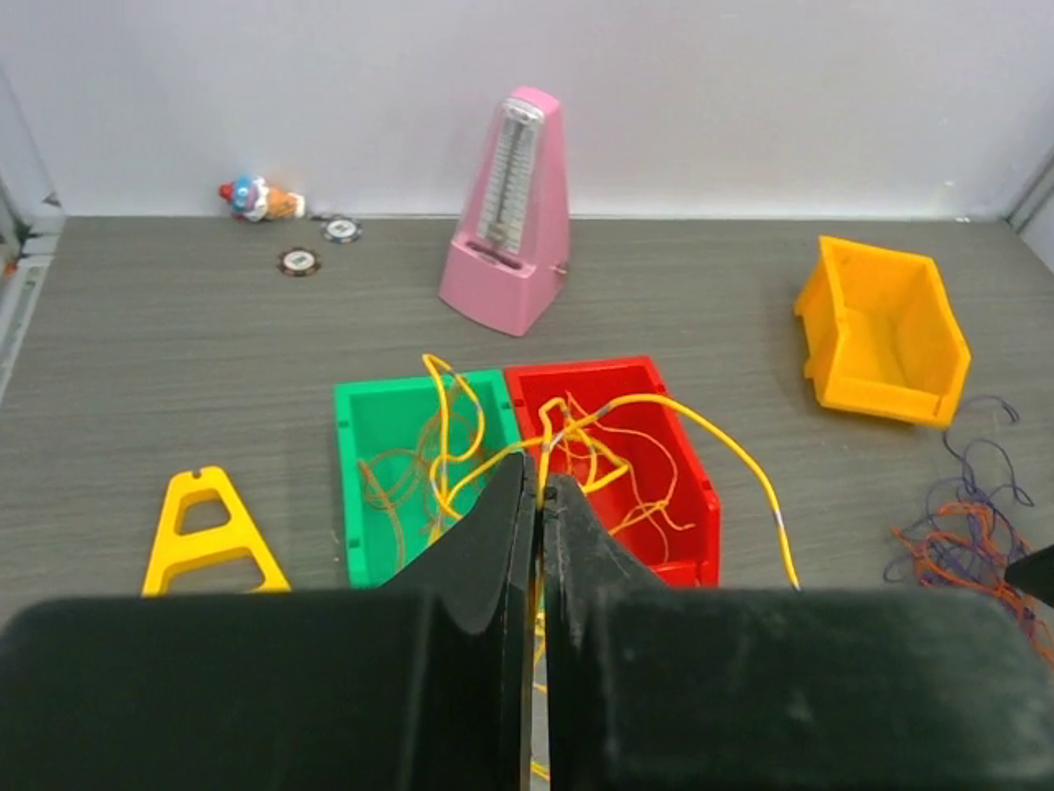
depth at the orange bin @ (886, 345): 732 mm.
the orange bin @ (886, 345) width across: 149 mm.
